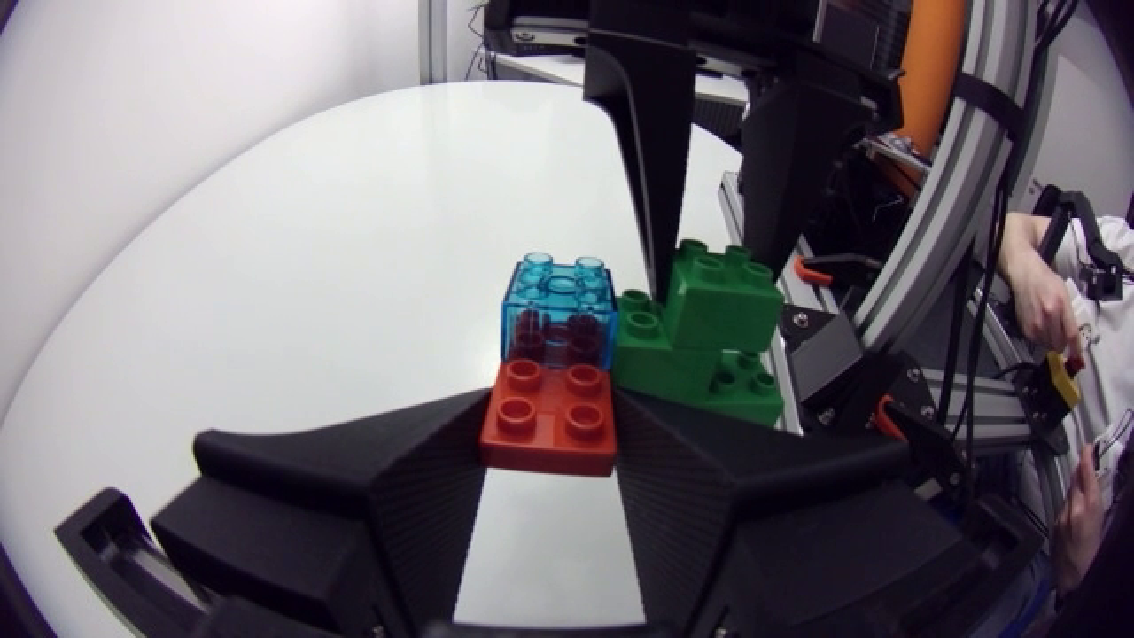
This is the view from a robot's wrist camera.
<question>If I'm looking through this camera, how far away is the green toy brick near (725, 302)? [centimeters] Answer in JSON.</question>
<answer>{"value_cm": 10.0}</answer>
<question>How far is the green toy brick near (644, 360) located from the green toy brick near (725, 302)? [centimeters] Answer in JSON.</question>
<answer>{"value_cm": 2.8}</answer>
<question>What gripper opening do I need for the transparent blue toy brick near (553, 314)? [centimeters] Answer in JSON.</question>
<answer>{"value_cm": 3.1}</answer>
